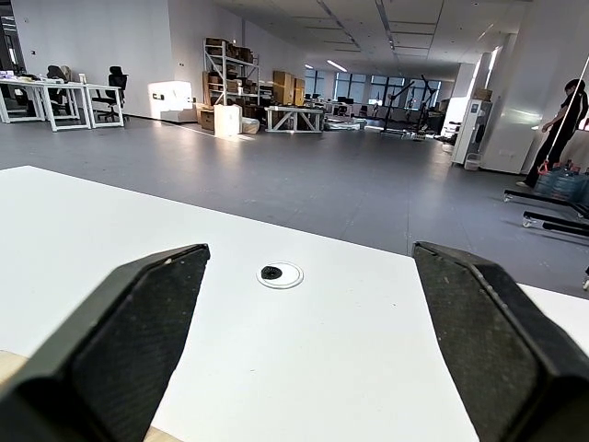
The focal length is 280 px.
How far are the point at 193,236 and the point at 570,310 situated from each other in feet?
1.68

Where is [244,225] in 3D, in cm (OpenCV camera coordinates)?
(-10.5, -1.6, 47.4)

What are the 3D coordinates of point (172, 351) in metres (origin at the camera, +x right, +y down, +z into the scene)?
(-0.036, 0.031, 0.075)

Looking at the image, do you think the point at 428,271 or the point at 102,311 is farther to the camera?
the point at 428,271

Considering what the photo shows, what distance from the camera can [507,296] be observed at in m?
0.06

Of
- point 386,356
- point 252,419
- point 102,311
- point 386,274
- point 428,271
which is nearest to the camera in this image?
point 102,311

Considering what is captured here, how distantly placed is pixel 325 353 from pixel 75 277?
0.29m

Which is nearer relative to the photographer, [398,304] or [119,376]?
[119,376]

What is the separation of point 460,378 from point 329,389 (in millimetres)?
176

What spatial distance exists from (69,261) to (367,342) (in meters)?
0.37

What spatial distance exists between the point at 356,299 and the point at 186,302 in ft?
0.87

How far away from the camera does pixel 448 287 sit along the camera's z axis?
0.08 meters

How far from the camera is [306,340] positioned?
0.872 feet

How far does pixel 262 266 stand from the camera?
36.8 cm

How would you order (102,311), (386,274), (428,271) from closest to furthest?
(102,311) < (428,271) < (386,274)

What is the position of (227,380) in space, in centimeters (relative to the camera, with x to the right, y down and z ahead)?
(-6.3, 11.6, 22.3)

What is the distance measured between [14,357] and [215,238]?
0.25m

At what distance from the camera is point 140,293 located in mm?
63

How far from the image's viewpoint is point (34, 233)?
1.300 ft

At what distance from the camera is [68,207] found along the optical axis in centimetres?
47.8

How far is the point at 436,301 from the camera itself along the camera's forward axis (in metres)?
0.09

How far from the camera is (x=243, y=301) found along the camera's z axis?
306mm
